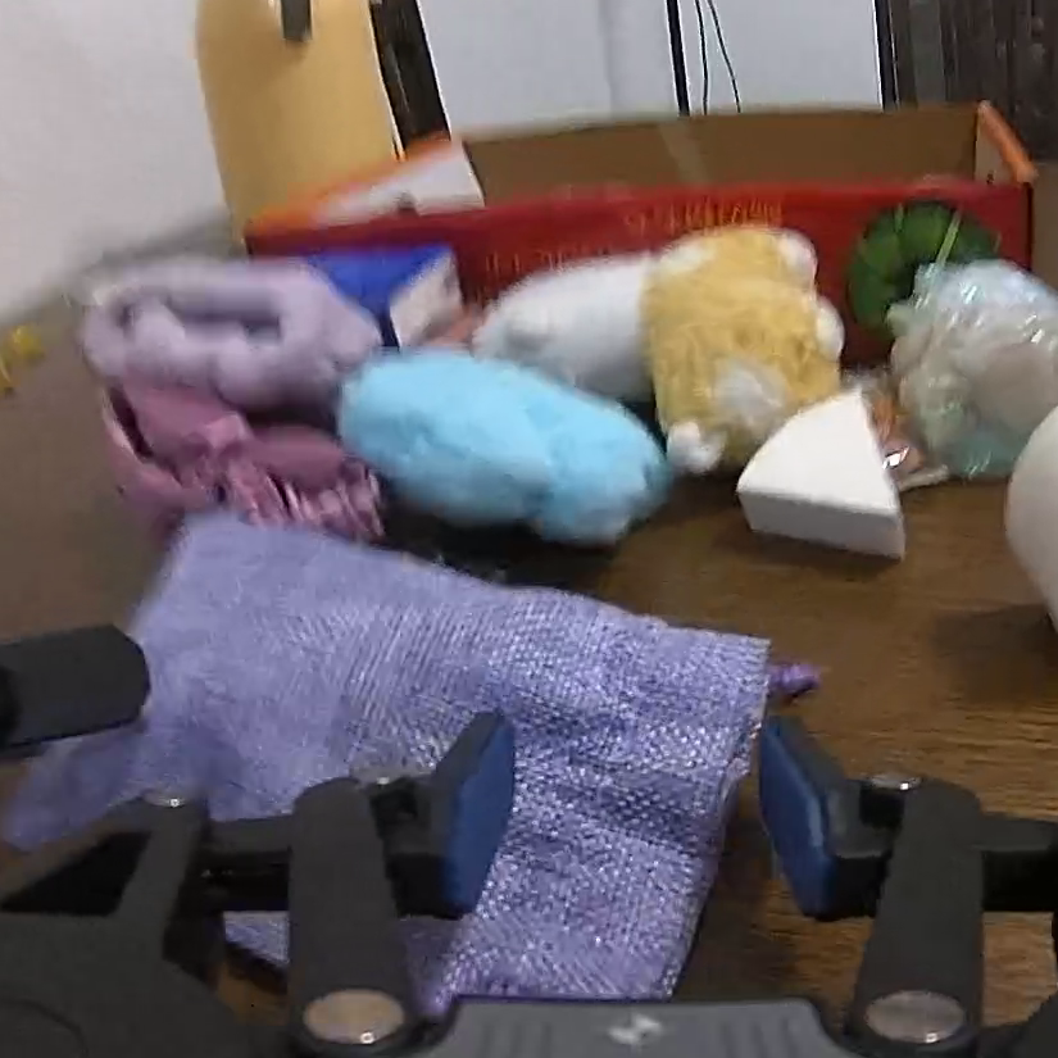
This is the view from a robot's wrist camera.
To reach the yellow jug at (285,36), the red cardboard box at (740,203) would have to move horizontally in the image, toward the left.
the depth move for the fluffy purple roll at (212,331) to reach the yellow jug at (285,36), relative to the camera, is farther
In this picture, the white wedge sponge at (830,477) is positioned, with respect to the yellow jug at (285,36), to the right.
